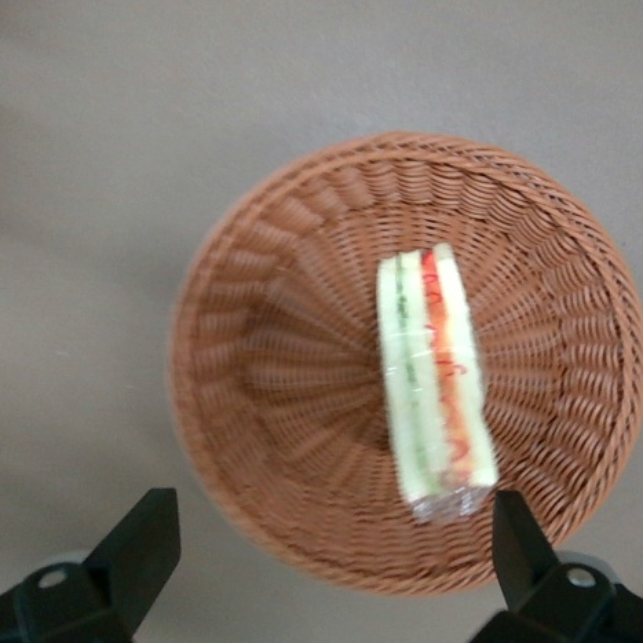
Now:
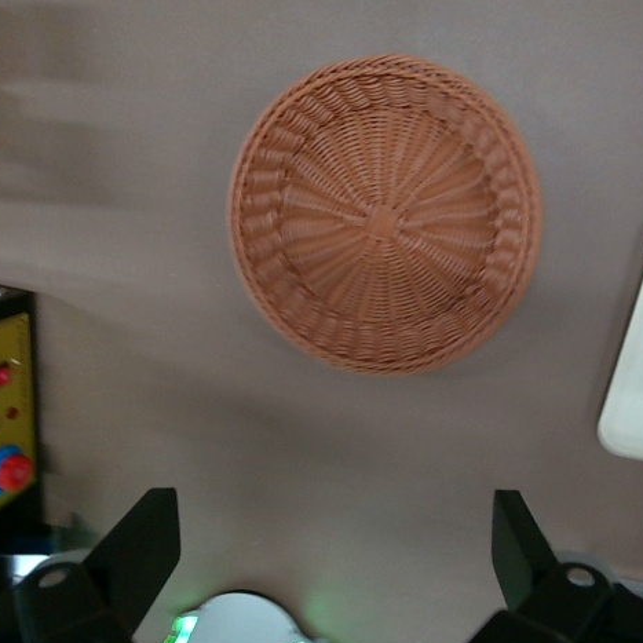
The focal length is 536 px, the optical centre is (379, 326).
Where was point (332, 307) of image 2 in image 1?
[295, 462]
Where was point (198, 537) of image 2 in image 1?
out of view
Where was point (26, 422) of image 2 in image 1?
out of view
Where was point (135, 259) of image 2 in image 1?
[8, 316]
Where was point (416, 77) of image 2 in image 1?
[523, 192]
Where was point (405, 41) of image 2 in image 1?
[499, 133]
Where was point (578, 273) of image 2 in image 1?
[640, 492]
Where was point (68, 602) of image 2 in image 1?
on the gripper
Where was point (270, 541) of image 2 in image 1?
out of view
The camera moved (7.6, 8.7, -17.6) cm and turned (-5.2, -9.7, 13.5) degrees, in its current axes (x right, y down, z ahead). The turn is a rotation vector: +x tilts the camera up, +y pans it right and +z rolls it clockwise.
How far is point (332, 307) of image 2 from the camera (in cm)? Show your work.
In image 1: (295, 462)
Lens distortion: small
Corrected for the turn = (295, 462) rotated by (5.2, 9.7, -13.5) degrees = (414, 416)
Parallax in y = 416 - 307 = 109 px
Pixels from centre = 416 - 326 = 90 px
Depth = (focal length × move down - pixels from centre × move ahead) / parallax = (536 × 8.7 - 90 × (-17.6)) / 109 = (4663.2 - (-1584)) / 109 = 6247.2 / 109 = 57.3 cm
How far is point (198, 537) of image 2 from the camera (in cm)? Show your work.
In image 1: out of view, so can't triangulate
Depth ≈ 69.6 cm
